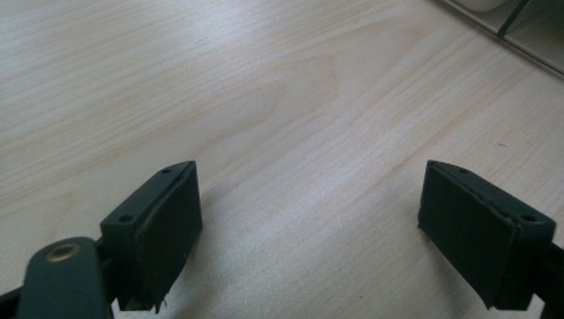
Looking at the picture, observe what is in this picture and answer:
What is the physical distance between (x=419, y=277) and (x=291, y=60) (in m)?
0.11

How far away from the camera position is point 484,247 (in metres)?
0.07

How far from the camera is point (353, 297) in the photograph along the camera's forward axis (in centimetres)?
9.4

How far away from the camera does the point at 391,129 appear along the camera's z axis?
0.413 feet

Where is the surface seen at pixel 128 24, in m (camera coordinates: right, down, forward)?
(-0.085, -0.075, 0.159)

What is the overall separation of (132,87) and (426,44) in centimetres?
15.1

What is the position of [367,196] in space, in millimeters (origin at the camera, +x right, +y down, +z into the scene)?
(33, 14, 111)

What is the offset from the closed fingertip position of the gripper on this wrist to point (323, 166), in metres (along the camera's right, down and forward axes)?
(0.007, -0.005, 0.004)

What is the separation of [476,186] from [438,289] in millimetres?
43

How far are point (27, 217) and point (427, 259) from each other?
14.6 centimetres

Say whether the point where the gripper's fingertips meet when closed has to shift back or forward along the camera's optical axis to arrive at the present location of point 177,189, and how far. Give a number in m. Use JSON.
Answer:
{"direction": "back", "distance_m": 0.038}

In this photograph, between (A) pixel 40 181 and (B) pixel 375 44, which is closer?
(A) pixel 40 181

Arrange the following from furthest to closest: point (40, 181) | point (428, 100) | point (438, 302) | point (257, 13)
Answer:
point (257, 13) > point (428, 100) > point (40, 181) > point (438, 302)

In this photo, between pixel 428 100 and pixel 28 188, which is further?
pixel 428 100

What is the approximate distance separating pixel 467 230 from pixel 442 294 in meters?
0.04

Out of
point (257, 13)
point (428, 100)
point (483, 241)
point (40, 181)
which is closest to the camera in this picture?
point (483, 241)

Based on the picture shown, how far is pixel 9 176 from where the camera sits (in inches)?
4.49

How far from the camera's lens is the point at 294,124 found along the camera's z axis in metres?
0.13

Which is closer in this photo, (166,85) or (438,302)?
(438,302)

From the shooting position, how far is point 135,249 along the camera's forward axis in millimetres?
59

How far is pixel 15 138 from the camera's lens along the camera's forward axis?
0.12 meters

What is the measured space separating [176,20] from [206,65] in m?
0.04

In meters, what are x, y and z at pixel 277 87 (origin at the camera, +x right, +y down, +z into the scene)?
(-0.002, -0.035, 0.137)

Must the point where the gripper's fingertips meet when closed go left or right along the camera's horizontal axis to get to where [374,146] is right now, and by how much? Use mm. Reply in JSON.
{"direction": "right", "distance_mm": 29}

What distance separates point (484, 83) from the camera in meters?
0.14

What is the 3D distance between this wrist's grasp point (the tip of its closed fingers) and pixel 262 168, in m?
0.02

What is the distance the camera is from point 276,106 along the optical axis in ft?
0.43
